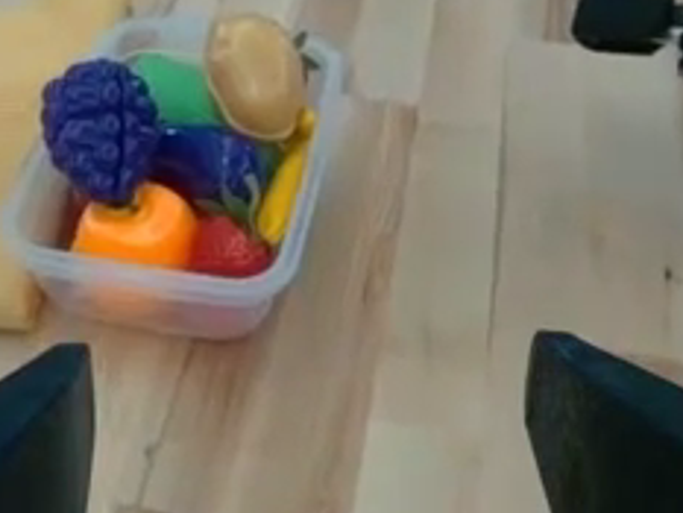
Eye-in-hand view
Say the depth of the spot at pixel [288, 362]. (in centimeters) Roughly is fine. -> roughly 40 cm
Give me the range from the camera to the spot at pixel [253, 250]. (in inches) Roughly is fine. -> roughly 14 in
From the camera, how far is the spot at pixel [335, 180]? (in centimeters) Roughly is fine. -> roughly 48 cm
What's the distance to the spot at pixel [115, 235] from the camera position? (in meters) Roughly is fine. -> roughly 0.37 m
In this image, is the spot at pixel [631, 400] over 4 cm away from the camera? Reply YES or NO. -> YES
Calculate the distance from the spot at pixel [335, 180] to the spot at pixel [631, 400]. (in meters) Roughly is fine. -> roughly 0.39 m
